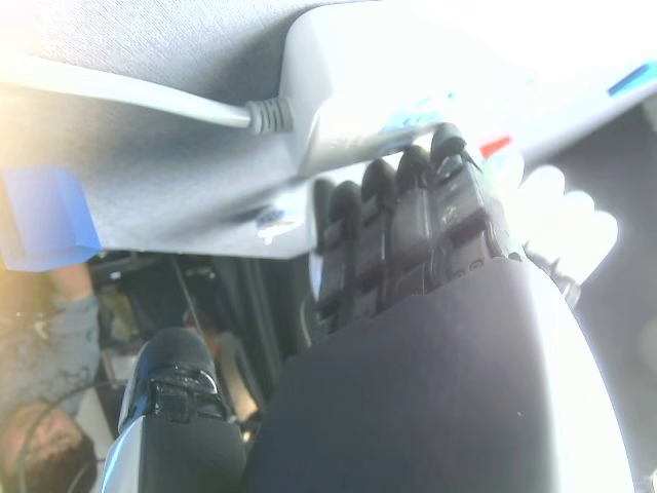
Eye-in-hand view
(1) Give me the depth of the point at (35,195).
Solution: 12.7 cm.
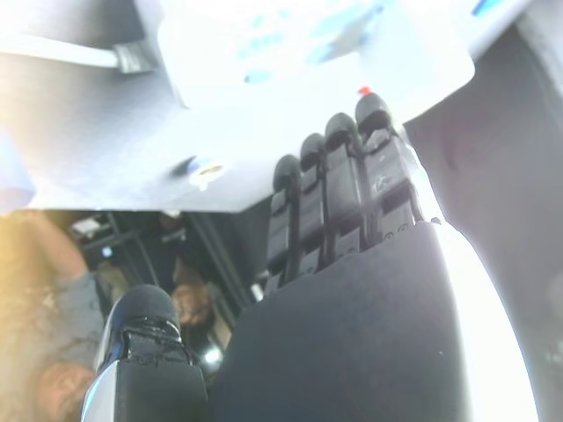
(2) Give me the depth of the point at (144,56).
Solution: 13.0 cm.
